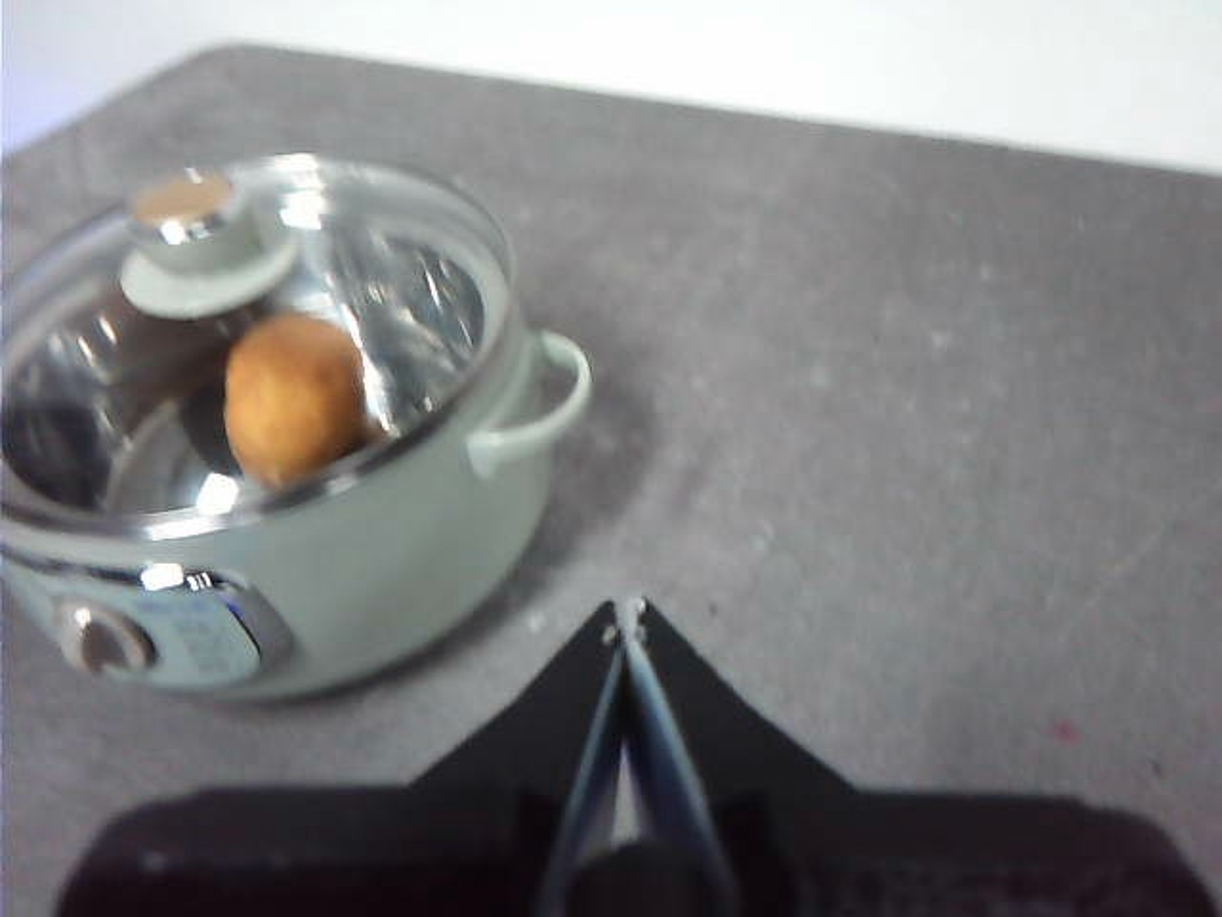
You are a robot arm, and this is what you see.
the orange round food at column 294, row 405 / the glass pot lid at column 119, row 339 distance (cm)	11.2
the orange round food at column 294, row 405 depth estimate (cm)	38.8
